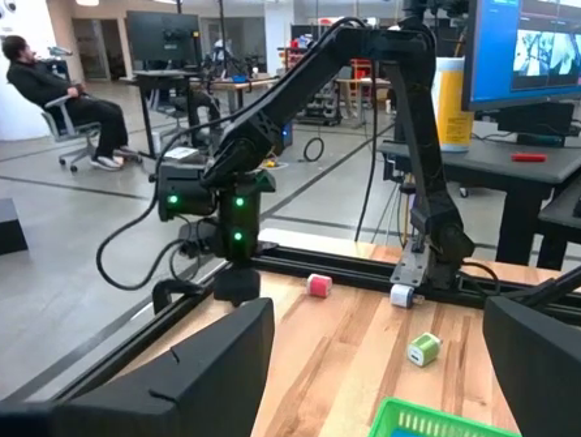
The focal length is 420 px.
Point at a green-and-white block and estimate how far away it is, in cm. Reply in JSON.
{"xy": [425, 348], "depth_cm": 54.4}
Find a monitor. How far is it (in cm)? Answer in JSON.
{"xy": [534, 52], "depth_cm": 99.9}
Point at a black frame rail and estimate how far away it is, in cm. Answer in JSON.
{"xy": [327, 260], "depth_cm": 79.1}
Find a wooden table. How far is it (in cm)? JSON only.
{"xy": [339, 346], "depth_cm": 58.6}
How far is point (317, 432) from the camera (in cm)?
45.1
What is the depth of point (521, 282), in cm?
74.5
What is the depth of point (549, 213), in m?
0.898
